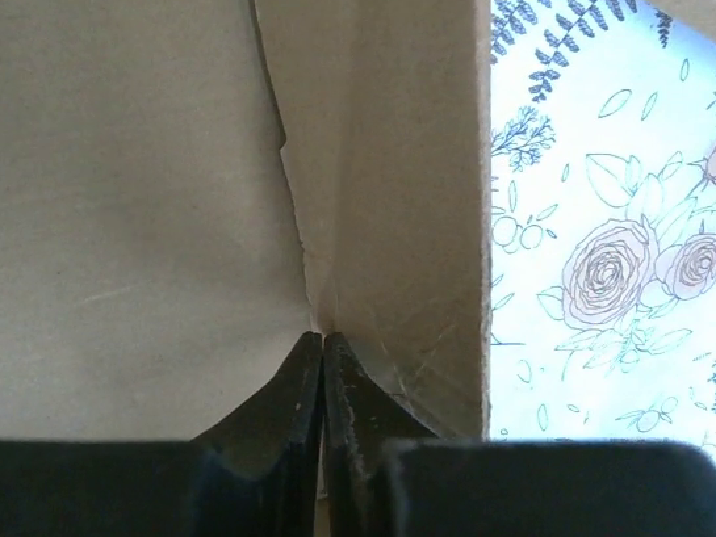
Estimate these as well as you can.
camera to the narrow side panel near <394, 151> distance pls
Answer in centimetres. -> 10.9
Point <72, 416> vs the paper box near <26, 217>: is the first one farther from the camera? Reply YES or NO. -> YES.
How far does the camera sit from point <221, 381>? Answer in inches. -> 6.2
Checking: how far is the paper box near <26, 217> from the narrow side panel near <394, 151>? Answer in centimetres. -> 8.5
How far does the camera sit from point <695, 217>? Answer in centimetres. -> 20.3
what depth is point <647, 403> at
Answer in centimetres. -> 23.0
